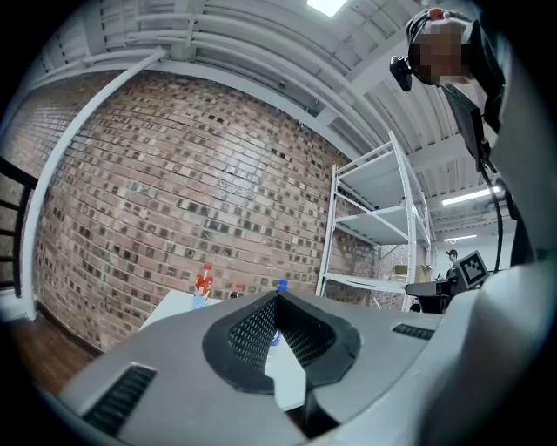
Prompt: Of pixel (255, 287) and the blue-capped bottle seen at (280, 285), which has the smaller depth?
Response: the blue-capped bottle seen at (280, 285)

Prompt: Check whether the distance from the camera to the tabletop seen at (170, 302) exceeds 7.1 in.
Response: yes

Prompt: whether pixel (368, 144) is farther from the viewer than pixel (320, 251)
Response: yes

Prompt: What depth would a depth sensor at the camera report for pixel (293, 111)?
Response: 44.5 in

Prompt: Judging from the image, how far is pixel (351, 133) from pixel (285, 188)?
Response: 66.0 in

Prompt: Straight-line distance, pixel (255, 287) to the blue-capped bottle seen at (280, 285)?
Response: 8.6 in

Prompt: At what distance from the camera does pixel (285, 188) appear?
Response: 36.7 in

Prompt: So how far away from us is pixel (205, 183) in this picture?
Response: 27.5 in

